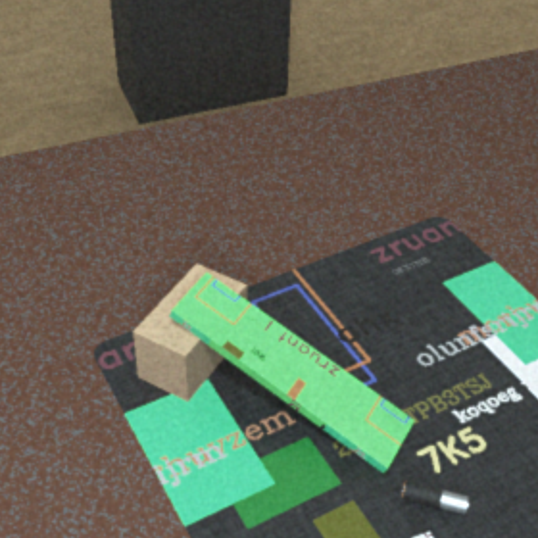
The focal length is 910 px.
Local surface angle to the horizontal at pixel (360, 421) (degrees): 19
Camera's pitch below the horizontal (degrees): 44
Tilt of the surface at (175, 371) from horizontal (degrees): 90
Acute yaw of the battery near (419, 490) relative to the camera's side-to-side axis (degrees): 16
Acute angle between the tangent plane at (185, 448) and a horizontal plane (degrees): 0
